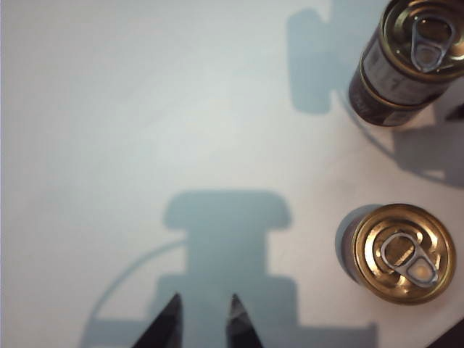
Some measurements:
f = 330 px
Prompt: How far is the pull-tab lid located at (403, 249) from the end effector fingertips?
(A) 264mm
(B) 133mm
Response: B

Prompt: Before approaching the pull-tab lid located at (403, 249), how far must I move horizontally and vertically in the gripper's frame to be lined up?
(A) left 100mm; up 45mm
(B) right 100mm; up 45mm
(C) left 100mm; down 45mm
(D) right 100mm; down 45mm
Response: D

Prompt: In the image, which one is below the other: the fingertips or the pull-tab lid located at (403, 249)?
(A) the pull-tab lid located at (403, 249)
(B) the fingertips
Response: B

